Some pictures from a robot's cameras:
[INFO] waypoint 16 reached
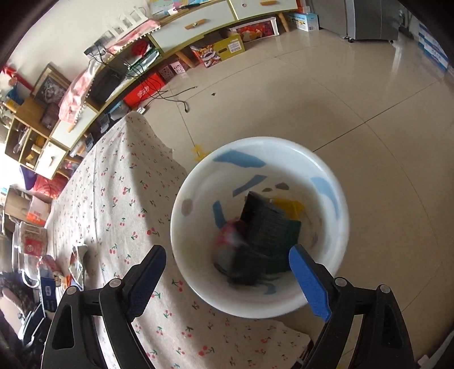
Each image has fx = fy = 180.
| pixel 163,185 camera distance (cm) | 30 |
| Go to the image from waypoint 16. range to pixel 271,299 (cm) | 15 |
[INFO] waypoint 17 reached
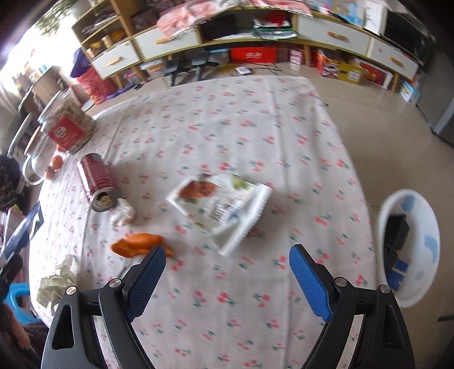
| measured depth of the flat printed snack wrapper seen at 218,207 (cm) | 19 |
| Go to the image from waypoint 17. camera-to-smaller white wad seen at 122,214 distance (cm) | 19 |
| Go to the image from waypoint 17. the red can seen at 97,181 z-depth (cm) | 18 |
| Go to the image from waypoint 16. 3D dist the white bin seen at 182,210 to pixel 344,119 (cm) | 60 |
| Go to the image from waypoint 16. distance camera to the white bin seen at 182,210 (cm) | 20 |
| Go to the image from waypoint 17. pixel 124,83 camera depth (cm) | 94 |
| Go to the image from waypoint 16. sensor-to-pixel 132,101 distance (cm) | 88 |
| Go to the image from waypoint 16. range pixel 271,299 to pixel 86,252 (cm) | 30 |
